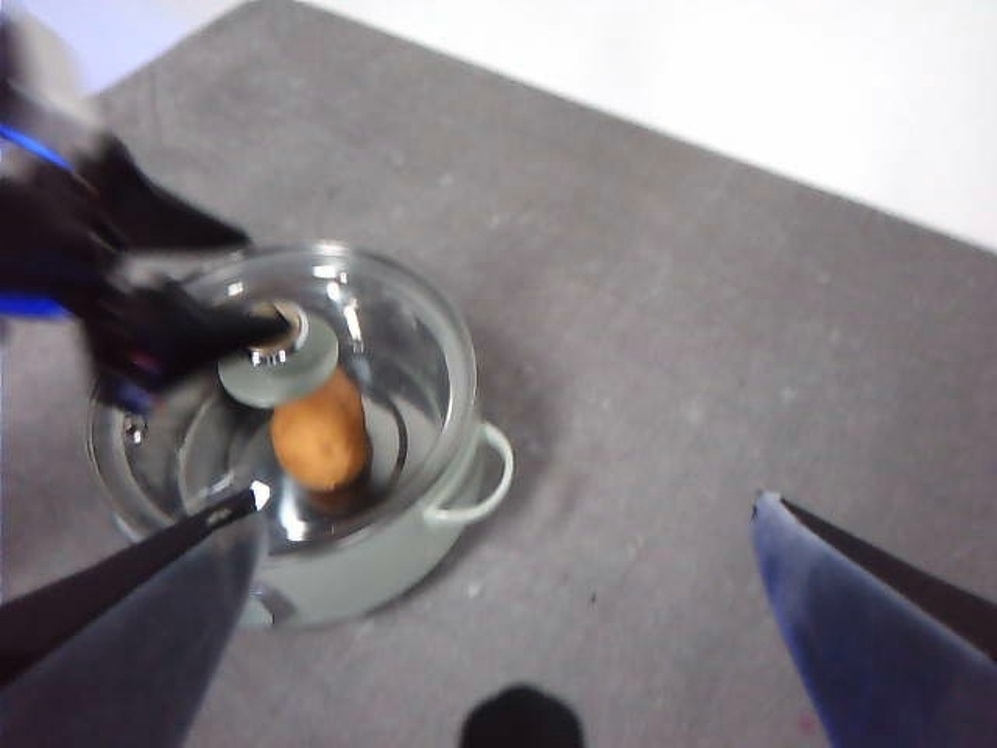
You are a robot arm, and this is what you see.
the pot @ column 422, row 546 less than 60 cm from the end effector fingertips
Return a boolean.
True
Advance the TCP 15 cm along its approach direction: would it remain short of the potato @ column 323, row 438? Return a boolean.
True
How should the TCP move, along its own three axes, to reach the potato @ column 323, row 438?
The hand-frame displacement from the fingertips to the potato @ column 323, row 438 is 12.4 cm to the left, 13.8 cm down and 30.5 cm forward.
